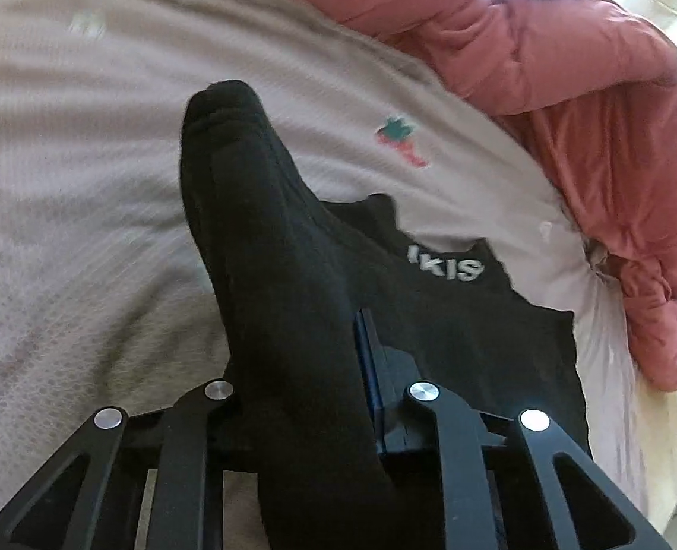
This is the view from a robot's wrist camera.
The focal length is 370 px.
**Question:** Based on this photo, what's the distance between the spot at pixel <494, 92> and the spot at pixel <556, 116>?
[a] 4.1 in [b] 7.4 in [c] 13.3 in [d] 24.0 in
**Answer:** [b]

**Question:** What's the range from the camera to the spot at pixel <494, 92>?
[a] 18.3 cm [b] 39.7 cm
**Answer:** [b]

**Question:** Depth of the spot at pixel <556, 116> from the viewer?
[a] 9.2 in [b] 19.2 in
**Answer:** [b]

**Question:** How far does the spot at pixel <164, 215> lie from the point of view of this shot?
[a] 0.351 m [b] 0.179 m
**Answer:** [b]

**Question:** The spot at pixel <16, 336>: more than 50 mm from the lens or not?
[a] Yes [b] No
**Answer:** [a]

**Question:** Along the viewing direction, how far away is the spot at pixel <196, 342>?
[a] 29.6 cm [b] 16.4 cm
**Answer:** [b]

